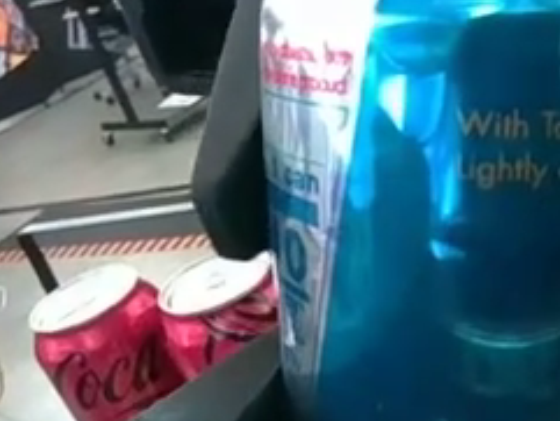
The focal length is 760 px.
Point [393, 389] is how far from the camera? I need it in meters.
0.074 m
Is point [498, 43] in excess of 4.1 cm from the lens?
Yep
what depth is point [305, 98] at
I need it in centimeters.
7.4 cm
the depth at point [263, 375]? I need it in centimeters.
8.9 cm
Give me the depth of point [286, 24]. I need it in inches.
3.0 in
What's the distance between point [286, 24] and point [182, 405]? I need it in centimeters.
4.0 cm
